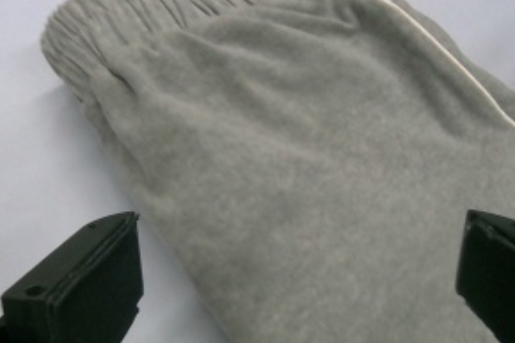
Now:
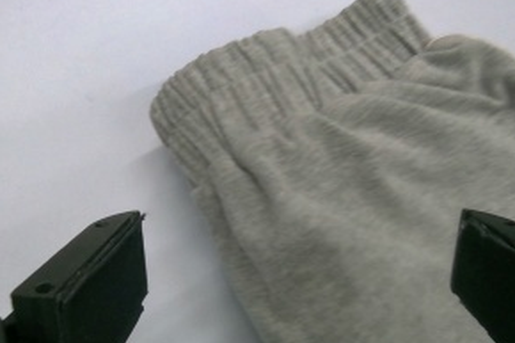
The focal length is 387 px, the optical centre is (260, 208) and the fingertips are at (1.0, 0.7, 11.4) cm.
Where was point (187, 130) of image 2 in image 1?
[71, 54]
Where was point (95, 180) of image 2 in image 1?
out of view
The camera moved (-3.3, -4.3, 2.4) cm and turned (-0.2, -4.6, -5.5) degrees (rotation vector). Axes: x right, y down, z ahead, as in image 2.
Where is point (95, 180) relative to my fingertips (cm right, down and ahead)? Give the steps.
Match in image 1: out of view, so can't triangulate
Estimated depth ≈ 16.5 cm
Right of the camera = (x − centre x) × depth ÷ focal length = (95 − 260) × 16.5 ÷ 387 = -7.0 cm
Down from the camera = (y − centre y) × depth ÷ focal length = (180 − 208) × 16.5 ÷ 387 = -1.2 cm
Offset = (right, down, depth) − fingertips = (-7.0, -1.2, 16.5) − (1.0, 0.7, 11.4) = (-8.0, -1.9, 5.1) cm
Is that point where the fingertips would close? no
